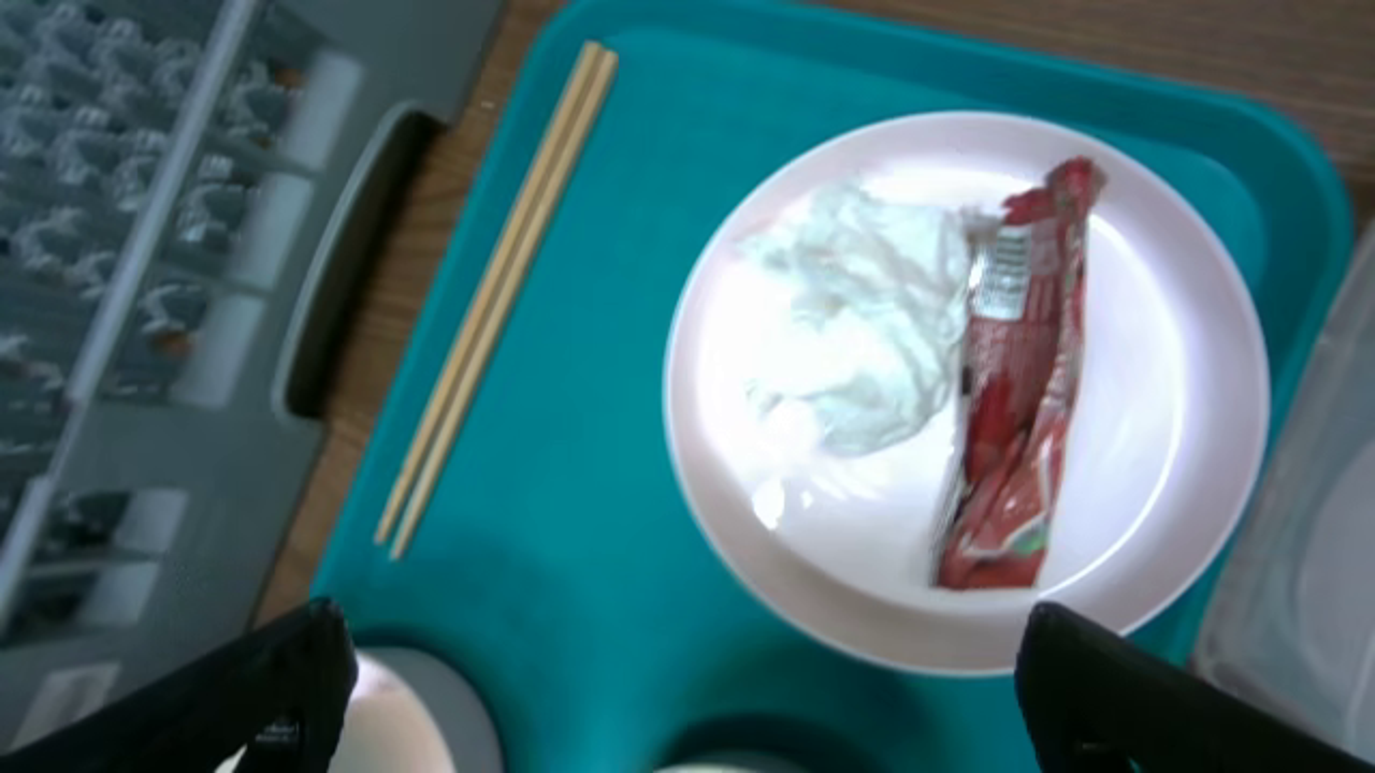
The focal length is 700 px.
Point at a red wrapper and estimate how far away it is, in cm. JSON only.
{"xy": [1023, 336], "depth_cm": 22.1}
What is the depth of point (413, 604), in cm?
30.5
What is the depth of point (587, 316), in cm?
29.6
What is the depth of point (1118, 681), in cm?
7.4
